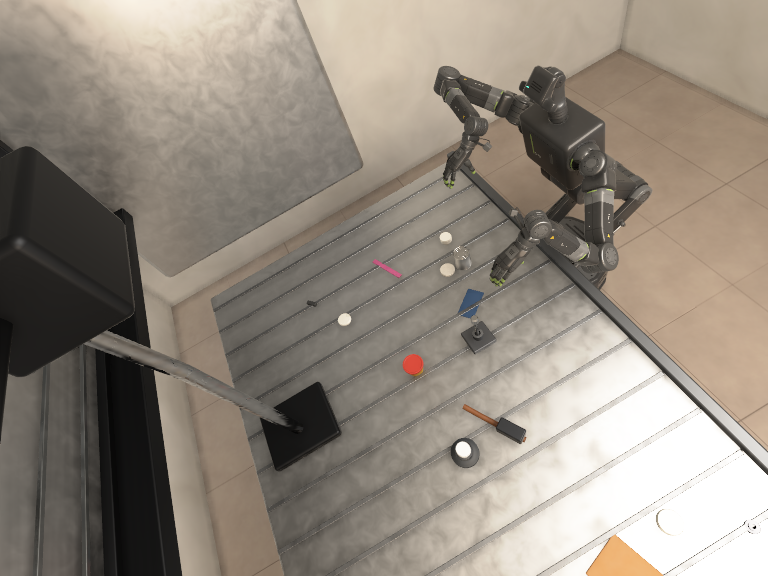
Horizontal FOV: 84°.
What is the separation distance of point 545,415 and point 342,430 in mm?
735

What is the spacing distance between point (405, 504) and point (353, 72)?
7.660ft

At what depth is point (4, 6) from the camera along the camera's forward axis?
1.195 metres

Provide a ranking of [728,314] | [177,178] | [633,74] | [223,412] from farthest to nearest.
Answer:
1. [633,74]
2. [223,412]
3. [728,314]
4. [177,178]

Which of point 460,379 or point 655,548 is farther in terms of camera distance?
point 460,379

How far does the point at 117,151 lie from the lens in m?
1.583

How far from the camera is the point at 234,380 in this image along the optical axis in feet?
6.102

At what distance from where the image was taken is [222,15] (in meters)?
1.430

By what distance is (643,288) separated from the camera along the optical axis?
7.542 ft

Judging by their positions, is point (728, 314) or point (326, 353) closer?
point (326, 353)

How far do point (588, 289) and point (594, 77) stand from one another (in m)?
2.459

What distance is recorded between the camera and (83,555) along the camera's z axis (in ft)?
2.972

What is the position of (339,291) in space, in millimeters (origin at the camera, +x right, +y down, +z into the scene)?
(-206, 16, 1967)

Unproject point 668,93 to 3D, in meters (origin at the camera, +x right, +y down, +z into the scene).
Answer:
(1.990, -1.360, 2.973)

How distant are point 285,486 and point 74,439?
735 mm

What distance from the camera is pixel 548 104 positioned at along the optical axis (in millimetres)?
1396

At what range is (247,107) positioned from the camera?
167.6 cm

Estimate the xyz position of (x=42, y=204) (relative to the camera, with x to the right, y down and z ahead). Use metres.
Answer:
(-0.542, -0.132, 0.674)

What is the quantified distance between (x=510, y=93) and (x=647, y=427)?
133.3cm

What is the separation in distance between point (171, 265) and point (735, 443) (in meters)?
2.275

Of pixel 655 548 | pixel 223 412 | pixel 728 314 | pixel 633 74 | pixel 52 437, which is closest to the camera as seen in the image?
pixel 52 437

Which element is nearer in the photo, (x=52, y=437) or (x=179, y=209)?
(x=52, y=437)

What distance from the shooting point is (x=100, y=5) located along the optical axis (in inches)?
50.40
